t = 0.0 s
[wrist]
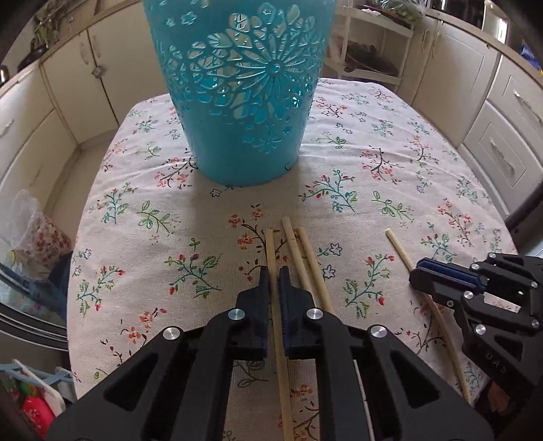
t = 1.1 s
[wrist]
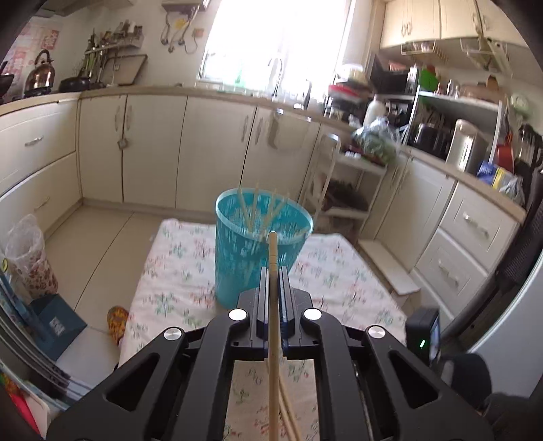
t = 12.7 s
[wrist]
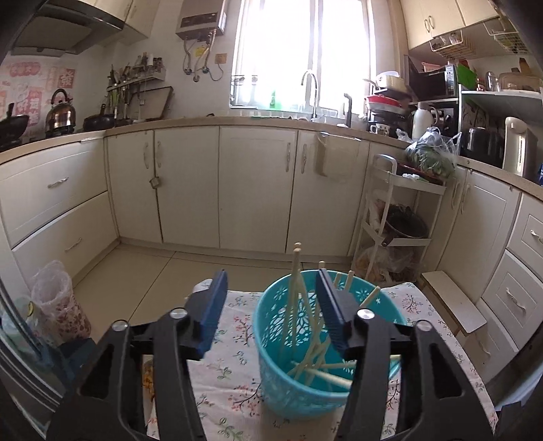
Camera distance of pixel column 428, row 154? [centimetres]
68.6 cm
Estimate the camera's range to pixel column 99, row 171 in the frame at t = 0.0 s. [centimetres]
17.9 cm
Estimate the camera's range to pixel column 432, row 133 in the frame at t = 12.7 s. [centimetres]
69.2 cm
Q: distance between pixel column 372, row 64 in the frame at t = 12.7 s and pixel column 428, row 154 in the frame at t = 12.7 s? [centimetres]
112.2 cm
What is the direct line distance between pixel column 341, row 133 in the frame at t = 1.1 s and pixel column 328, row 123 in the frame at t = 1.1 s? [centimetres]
10.3 cm
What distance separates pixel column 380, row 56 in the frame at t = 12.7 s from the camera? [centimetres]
111.5 cm
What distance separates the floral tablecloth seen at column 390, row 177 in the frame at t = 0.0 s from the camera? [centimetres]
18.4 cm
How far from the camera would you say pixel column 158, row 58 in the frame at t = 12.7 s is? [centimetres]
109.5 cm
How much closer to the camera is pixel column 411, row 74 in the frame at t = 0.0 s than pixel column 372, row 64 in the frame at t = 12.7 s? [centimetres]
56.8 cm
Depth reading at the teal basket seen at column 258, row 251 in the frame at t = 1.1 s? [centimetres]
22.9 cm
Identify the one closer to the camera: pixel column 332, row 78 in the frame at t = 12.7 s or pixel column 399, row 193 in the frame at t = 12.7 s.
pixel column 399, row 193 in the frame at t = 12.7 s
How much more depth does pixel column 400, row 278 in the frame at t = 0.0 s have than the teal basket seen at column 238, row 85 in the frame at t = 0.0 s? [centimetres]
3.7 cm
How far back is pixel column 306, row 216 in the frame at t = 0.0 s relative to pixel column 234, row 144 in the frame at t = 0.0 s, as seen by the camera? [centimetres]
2.6 cm
